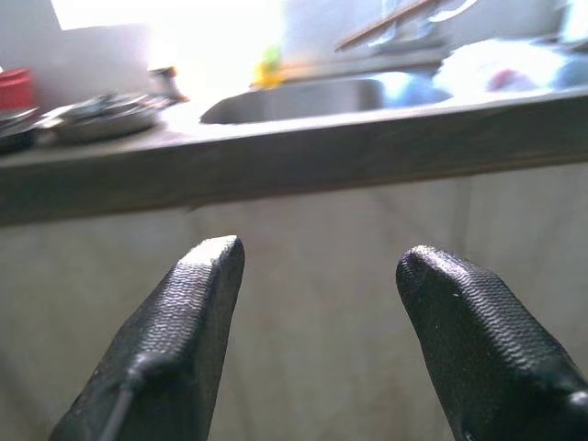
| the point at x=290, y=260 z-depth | 56 cm |
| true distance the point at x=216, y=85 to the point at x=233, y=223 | 56 cm |
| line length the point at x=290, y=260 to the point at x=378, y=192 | 16 cm |
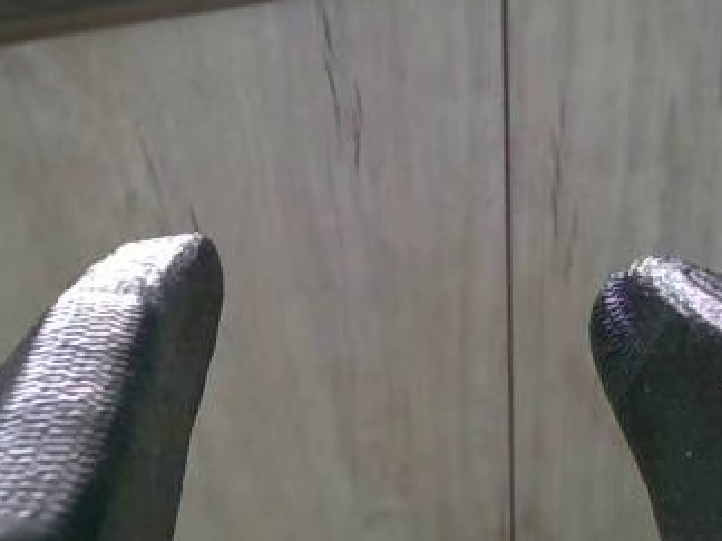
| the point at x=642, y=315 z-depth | 10 cm |
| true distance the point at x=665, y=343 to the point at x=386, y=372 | 63 cm |
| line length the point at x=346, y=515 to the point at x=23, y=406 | 78 cm |
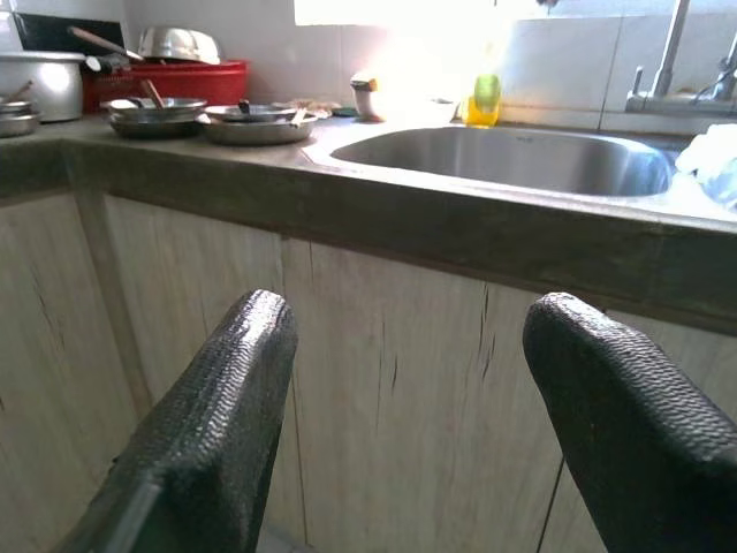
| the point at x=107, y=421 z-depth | 95 cm |
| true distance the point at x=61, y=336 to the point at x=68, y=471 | 29 cm |
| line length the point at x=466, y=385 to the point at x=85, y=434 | 79 cm |
